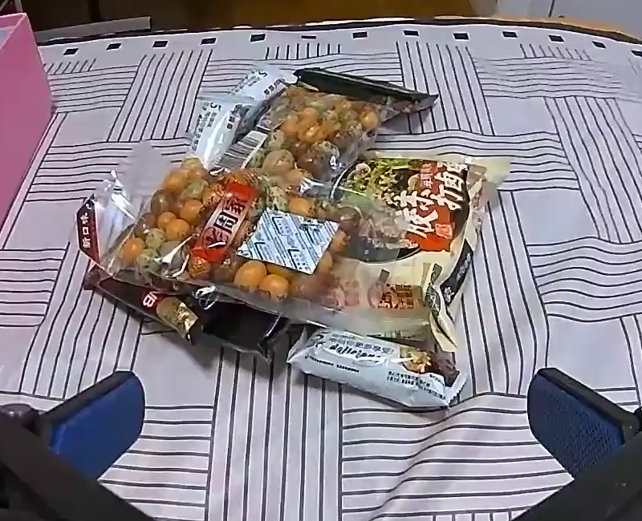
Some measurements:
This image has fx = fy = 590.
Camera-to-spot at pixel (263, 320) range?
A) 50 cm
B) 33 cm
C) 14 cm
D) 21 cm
B
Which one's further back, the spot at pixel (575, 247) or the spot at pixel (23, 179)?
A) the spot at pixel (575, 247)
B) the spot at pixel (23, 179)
B
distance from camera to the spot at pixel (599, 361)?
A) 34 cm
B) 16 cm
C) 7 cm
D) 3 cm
A
